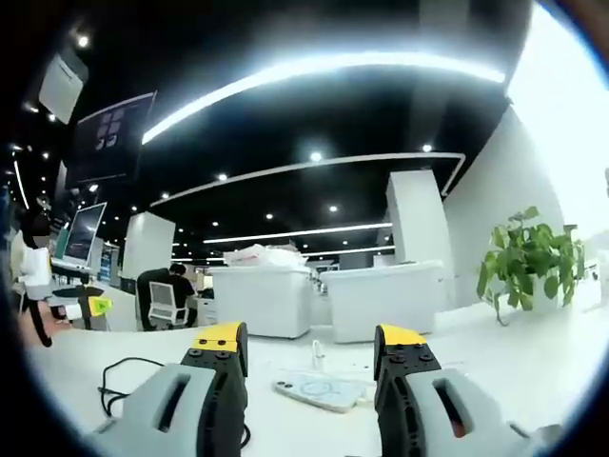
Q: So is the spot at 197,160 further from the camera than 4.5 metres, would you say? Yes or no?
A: No
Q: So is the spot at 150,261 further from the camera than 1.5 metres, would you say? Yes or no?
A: Yes
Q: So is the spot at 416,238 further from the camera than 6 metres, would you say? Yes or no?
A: No
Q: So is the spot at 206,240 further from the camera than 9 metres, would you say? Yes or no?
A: No
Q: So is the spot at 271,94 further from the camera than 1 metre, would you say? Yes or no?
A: Yes
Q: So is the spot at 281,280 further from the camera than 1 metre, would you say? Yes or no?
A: No
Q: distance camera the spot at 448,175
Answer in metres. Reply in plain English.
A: The estimated depth of the spot at 448,175 from the camera is 3.24 metres.
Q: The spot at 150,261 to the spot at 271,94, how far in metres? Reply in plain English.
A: A string stretched from the spot at 150,261 to the spot at 271,94 would measure 4.49 metres.
